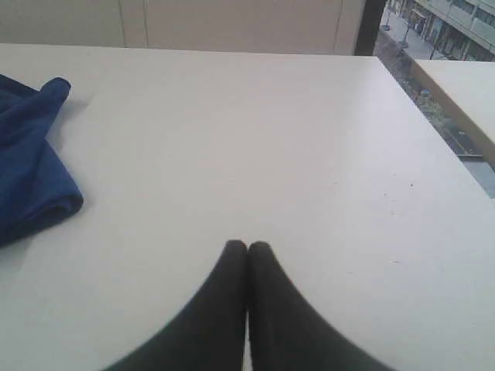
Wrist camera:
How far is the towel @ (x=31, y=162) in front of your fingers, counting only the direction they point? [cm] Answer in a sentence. Measured along the approach axis, the fingertips are short of the towel @ (x=31, y=162) by 26.1cm.
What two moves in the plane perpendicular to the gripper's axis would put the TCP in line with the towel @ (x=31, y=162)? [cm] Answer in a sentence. The sideways and vertical offset from the gripper's axis to the towel @ (x=31, y=162) is 21.0cm to the left and 5.5cm down.
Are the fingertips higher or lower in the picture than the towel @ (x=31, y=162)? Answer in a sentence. In the picture, the fingertips appear lower than the towel @ (x=31, y=162).
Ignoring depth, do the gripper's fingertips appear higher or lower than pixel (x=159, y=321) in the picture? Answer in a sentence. In the picture, the gripper's fingertips appear higher than pixel (x=159, y=321).
